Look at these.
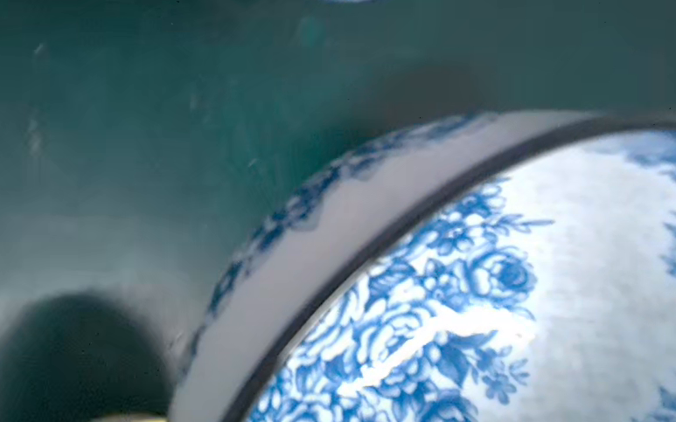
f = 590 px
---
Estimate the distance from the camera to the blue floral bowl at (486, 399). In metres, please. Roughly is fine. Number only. 0.15
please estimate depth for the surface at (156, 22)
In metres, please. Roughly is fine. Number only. 0.24
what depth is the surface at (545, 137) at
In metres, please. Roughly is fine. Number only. 0.09
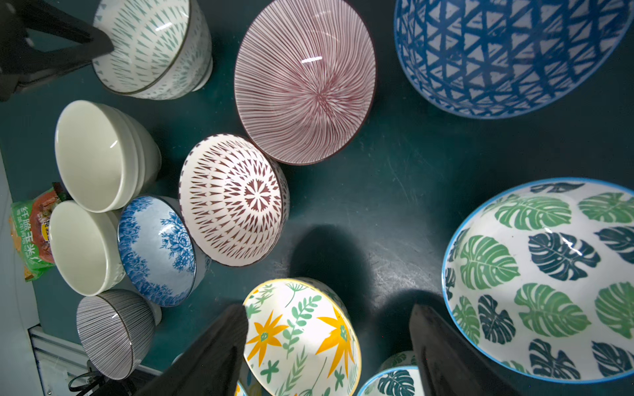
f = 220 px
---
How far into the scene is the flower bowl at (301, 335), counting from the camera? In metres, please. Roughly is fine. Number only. 0.25
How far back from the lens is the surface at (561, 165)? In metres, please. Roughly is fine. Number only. 0.18
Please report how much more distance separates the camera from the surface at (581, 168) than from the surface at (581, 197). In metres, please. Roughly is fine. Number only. 0.03
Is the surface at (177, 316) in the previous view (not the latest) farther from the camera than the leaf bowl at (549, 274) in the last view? yep
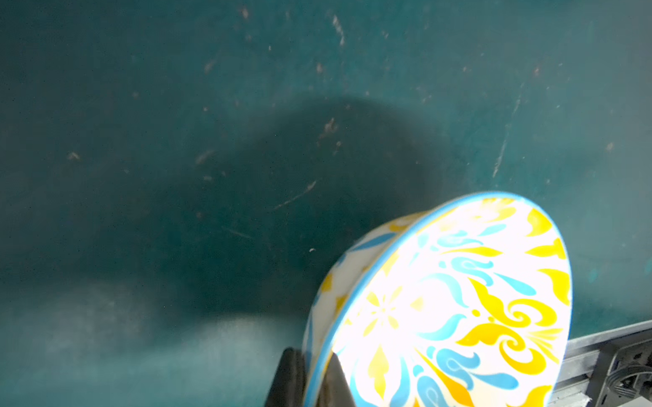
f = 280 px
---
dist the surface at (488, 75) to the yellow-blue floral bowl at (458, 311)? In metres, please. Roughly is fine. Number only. 0.11
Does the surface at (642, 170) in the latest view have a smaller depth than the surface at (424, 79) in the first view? yep
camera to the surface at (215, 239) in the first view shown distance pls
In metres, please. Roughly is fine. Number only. 0.28
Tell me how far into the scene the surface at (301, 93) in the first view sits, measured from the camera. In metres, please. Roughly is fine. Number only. 0.29
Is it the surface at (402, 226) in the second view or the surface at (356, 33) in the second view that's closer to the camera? surface at (356, 33) in the second view
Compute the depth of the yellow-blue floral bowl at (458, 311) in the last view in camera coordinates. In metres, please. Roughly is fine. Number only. 0.14
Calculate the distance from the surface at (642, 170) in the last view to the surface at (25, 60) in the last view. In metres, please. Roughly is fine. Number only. 0.34
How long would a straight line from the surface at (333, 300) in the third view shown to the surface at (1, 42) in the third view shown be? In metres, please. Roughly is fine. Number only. 0.12
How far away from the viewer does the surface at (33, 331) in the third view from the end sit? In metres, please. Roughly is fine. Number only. 0.23
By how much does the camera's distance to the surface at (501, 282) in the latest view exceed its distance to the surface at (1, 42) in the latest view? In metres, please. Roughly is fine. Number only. 0.06
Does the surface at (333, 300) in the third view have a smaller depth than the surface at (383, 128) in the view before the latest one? yep
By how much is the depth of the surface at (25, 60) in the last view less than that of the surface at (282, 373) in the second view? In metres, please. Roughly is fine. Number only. 0.15
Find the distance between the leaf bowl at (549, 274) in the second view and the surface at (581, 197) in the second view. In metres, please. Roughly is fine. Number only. 0.07
